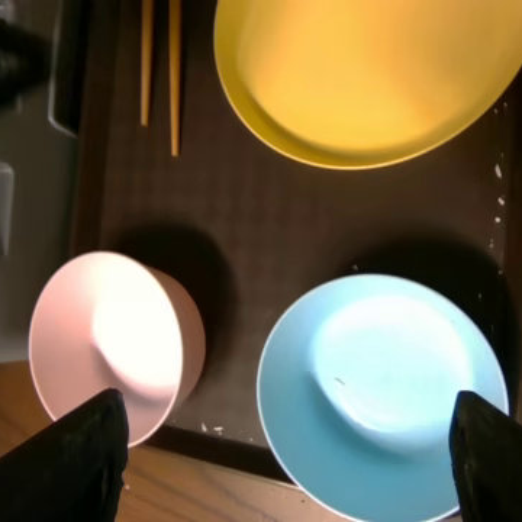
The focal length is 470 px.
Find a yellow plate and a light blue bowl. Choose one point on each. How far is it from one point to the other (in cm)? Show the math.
Yellow plate: at (374, 73), depth ≈ 27.4 cm
Light blue bowl: at (382, 380), depth ≈ 26.7 cm
Gap across the image ≈ 17.7 cm
Depth gap = 27.4 − 26.7 = 0.7 cm
Total distance = √(gap across the image² + depth gap²) = √(17.7² + 0.7²) = 17.7 cm
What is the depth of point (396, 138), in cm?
26.8
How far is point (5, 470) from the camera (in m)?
0.066
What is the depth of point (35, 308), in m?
0.300
